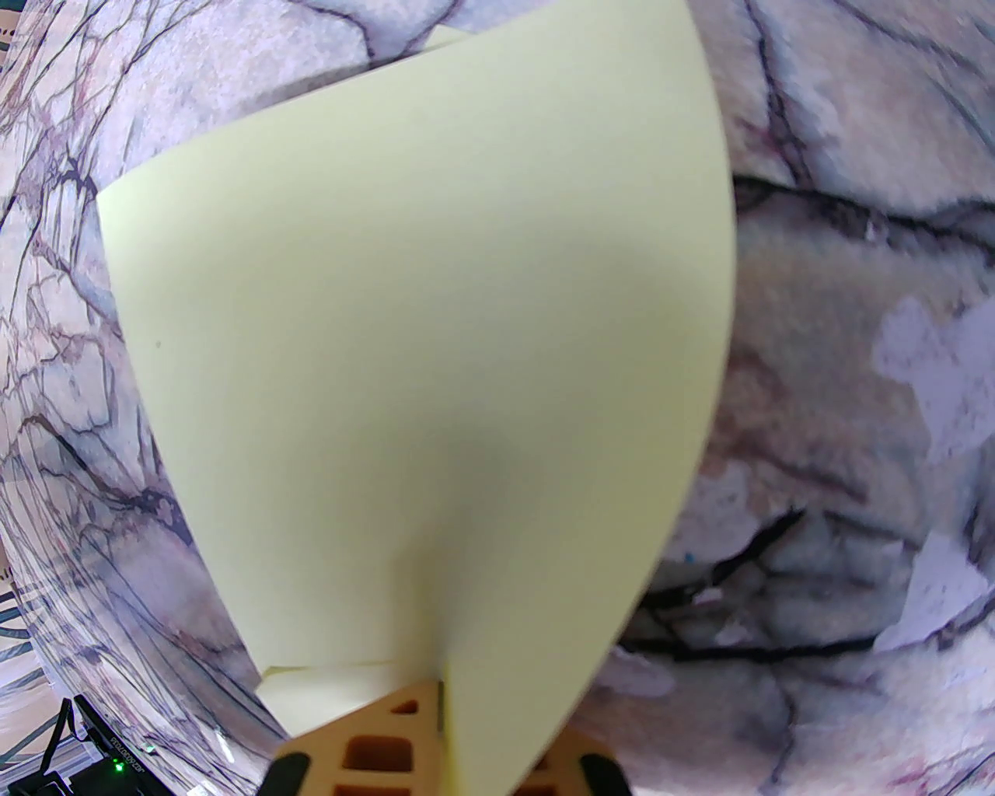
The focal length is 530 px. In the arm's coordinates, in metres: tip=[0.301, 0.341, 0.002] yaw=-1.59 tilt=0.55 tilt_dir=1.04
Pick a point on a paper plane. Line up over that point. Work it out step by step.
Paper plane: at (435, 350)
Spot straight below the gripper: (462, 662)
Offset right in the image ~ -0.004 m
Offset up in the image ~ 0.058 m
Image right, in the arm's axes = (cos(yaw), sin(yaw)) = (cos(-1.59), sin(-1.59)) = (-0.019, -1.000)
Image up, in the arm's axes = (-sin(yaw), cos(yaw)) = (1.000, -0.019)
Move = offset right * image right + offset up * image up = -0.004 * (-0.019, -1.000) + 0.058 * (1.000, -0.019) = (0.058, 0.003) m
Target = tip + move = (0.301, 0.341) + (0.058, 0.003) = (0.359, 0.344) m
Distance to move = sqrt(0.058**2 + 0.003**2) = 0.058 m
Lined up to begin with (within 0.02 m)? 0.058 >= 0.02, so no
